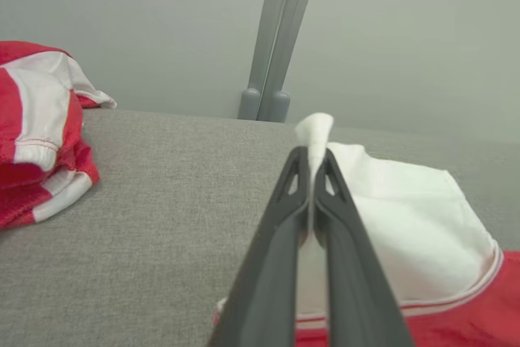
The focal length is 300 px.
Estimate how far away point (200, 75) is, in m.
0.587
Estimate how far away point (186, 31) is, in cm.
52.7
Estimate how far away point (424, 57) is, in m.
0.672
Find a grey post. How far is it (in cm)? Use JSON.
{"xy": [283, 25], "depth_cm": 55.9}
